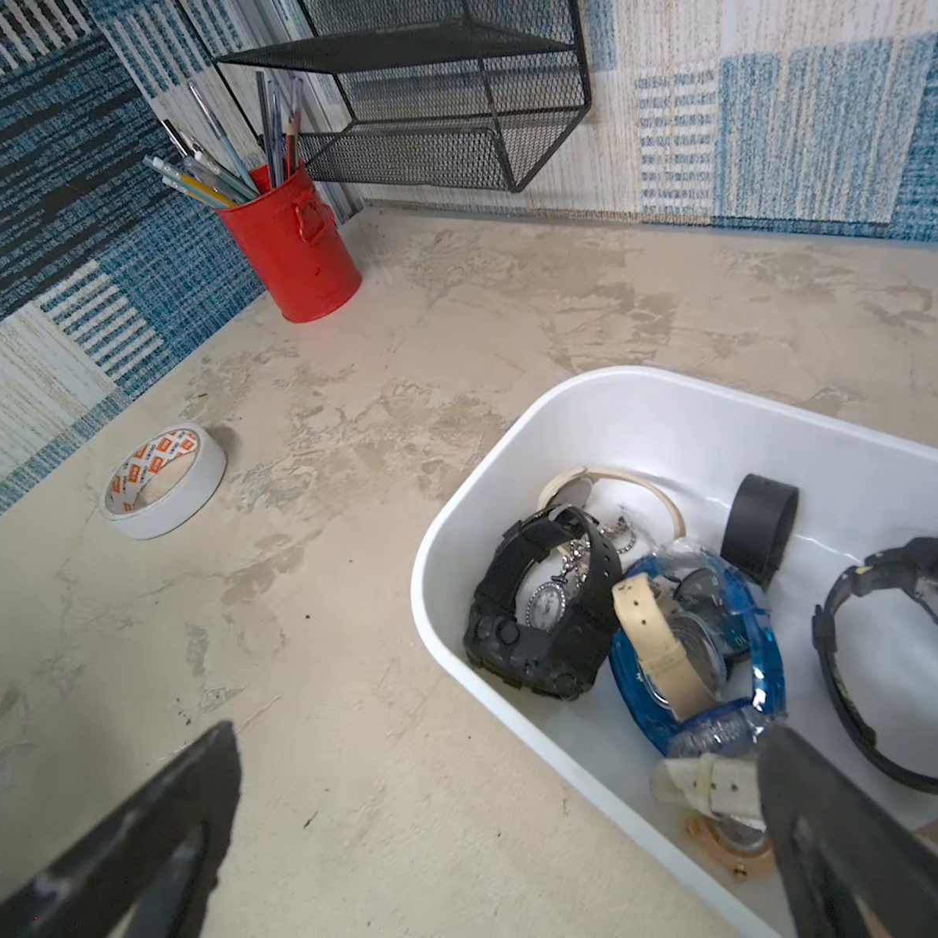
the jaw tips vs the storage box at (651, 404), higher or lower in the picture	lower
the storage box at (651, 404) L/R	right
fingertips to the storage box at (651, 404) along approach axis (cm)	19.5
